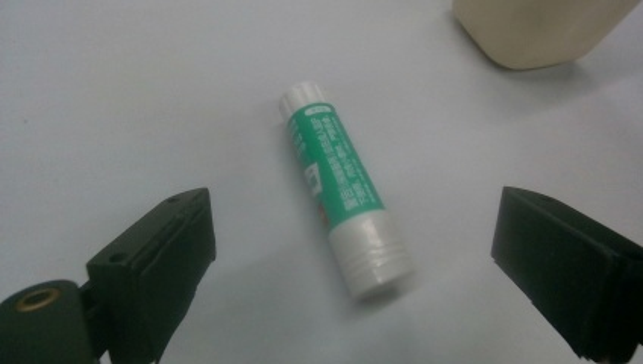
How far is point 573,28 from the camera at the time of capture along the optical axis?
7.46 inches

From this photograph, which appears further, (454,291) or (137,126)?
(137,126)

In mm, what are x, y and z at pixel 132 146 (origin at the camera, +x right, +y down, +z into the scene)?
(-89, -17, 154)

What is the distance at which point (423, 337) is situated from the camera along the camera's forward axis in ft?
0.417

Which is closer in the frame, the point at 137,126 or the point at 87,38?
the point at 137,126

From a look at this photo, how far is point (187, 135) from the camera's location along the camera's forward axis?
0.527 feet

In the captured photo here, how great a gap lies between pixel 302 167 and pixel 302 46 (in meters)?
0.099

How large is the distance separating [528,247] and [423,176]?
87mm

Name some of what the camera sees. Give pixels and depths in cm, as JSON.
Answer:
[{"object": "glue stick", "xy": [345, 185], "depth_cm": 12.9}]

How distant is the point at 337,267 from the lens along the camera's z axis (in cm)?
13.7

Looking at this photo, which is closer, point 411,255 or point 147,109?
point 411,255

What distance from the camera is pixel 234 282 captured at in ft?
0.422

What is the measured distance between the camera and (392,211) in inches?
6.05

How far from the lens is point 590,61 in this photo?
0.777 ft

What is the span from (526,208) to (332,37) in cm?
17.2

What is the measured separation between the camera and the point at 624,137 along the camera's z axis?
0.200 meters

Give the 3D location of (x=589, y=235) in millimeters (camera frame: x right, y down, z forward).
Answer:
(55, 11, 67)

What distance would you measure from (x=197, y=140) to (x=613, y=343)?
160 millimetres
